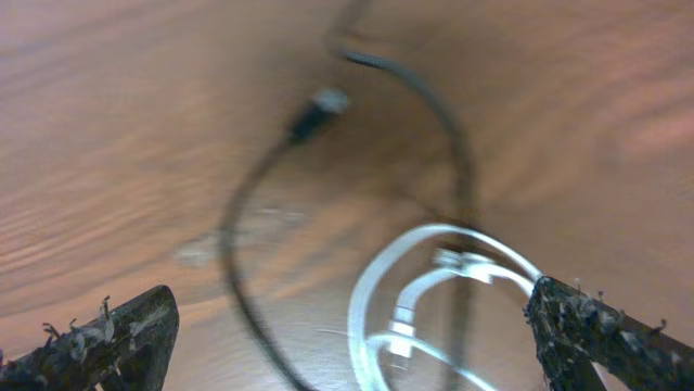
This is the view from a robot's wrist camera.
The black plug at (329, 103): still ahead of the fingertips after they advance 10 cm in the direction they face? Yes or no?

yes

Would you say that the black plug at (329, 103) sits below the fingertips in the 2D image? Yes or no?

no

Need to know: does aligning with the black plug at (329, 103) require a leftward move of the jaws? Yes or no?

yes

